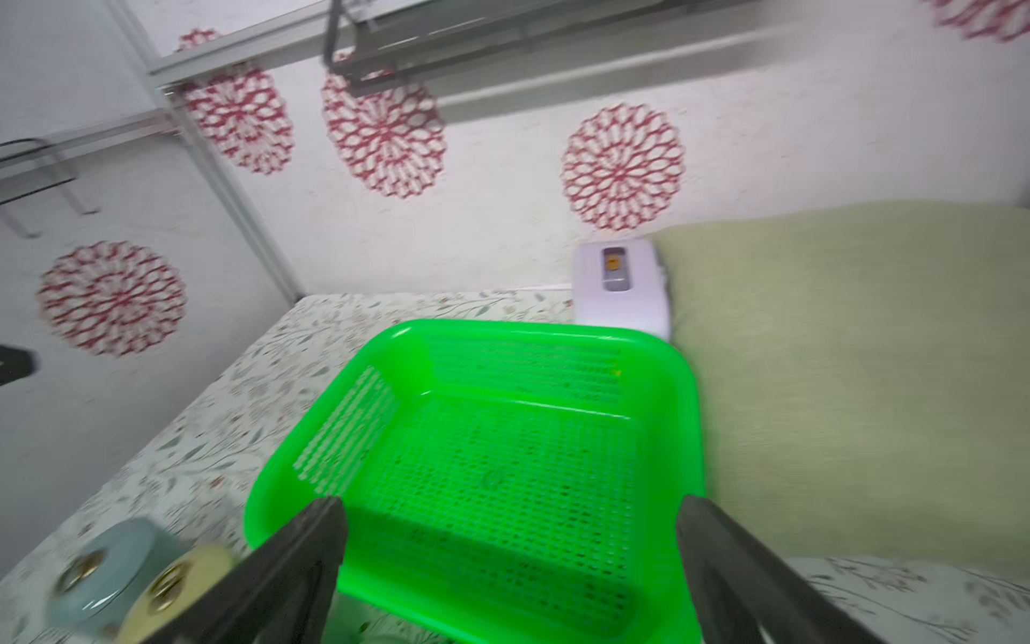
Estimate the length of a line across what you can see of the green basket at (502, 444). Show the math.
True span ≈ 38.1 cm
Opposite edges: (260, 475), (704, 489)
Span in the image = √((704 − 260)² + (489 − 475)²) = 444 px
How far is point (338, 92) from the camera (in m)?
0.571
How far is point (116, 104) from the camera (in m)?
0.575
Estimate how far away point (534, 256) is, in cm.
65.3
